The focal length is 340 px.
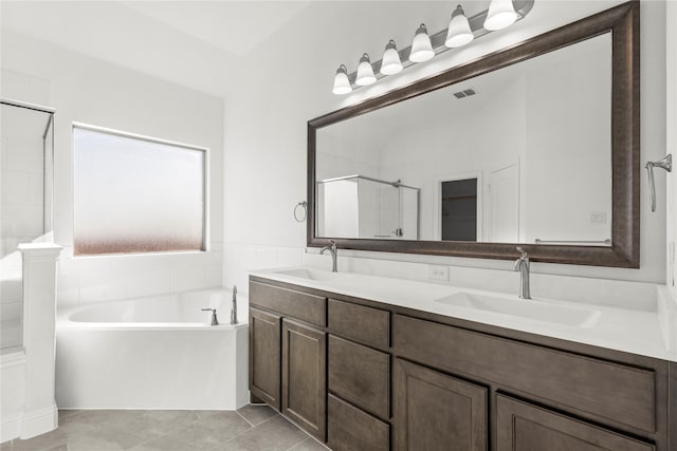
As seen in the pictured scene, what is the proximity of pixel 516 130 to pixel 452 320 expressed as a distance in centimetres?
91

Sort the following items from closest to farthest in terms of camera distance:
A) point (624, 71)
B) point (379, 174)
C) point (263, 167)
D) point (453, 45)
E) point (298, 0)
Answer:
point (624, 71)
point (453, 45)
point (379, 174)
point (298, 0)
point (263, 167)

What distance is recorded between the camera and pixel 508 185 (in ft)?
5.00

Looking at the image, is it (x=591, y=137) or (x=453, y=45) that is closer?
(x=591, y=137)

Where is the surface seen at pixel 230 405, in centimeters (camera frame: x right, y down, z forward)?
(-72, 120, 225)

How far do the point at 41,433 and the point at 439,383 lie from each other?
2.32 meters

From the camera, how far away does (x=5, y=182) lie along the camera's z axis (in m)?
2.30

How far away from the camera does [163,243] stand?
330 cm

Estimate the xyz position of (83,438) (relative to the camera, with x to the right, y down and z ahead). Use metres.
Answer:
(-1.45, 1.22, 1.92)

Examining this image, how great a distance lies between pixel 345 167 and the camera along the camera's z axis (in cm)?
235

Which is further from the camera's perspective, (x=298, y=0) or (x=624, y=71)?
(x=298, y=0)

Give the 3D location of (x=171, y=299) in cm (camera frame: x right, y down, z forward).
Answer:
(-154, 68, 312)

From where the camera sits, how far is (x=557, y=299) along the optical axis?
4.45 ft

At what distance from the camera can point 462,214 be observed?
1691mm

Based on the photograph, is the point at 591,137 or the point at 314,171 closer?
the point at 591,137

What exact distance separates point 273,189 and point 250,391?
1581 millimetres

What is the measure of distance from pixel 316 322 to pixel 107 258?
2203mm

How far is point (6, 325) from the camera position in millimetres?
2074

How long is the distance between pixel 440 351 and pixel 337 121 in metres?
1.70

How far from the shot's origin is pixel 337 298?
5.33 ft

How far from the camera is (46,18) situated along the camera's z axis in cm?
245

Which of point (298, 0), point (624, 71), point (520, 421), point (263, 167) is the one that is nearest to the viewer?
point (520, 421)

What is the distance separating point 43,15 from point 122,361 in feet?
8.28
